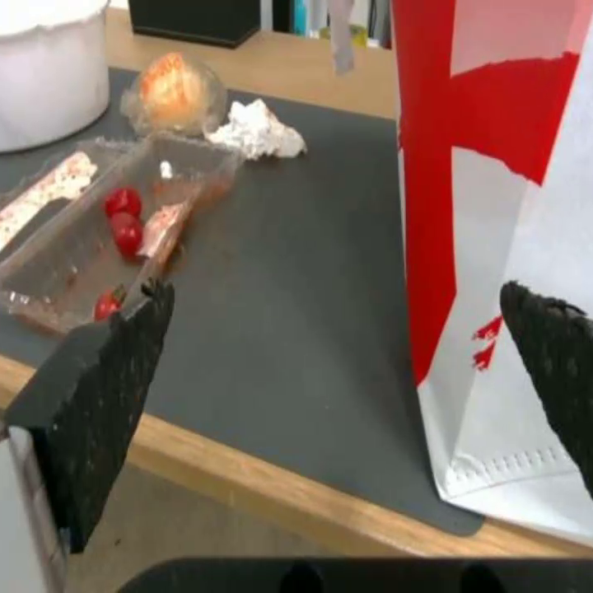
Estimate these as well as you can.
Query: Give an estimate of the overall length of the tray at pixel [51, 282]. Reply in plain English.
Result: Based on the photo, the length of the tray at pixel [51, 282] is estimated at 20.3 centimetres.
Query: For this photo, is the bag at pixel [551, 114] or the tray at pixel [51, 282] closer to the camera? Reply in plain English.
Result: From the camera's viewpoint, the closer of the bag at pixel [551, 114] and the tray at pixel [51, 282] is the bag.
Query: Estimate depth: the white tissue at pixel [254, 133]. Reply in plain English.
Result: The range from the camera to the white tissue at pixel [254, 133] is 41.3 centimetres.
